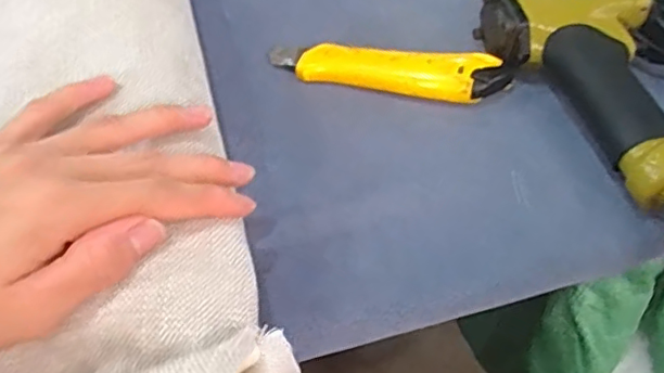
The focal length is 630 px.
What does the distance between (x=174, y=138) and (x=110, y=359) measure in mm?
112

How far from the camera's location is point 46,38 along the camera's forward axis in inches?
14.63

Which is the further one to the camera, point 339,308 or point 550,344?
point 550,344

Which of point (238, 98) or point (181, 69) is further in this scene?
point (238, 98)

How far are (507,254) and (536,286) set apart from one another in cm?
2.4

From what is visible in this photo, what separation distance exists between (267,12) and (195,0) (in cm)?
5.7

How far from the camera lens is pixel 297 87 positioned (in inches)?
16.88

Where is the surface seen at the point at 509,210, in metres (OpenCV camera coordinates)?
(0.101, 0.014, 0.359)

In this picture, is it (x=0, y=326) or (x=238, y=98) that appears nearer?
(x=0, y=326)

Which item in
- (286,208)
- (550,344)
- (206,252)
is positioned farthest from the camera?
(550,344)

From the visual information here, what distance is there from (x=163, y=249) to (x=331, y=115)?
165 mm

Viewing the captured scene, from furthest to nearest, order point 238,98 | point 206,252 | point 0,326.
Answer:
1. point 238,98
2. point 206,252
3. point 0,326

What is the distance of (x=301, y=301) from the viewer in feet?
1.083

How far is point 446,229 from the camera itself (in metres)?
0.356

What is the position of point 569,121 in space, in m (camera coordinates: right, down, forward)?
(0.148, -0.040, 0.396)

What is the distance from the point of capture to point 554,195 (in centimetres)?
36.2

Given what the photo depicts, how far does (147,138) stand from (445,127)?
0.598 ft

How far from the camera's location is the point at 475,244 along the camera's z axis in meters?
0.351

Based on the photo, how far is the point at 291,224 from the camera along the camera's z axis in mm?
359

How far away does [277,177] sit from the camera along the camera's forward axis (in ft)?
1.255

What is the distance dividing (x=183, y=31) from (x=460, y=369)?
868 mm

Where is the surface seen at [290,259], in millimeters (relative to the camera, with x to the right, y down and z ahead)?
(-23, 40, 345)

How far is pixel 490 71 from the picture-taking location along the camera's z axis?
40.5 centimetres
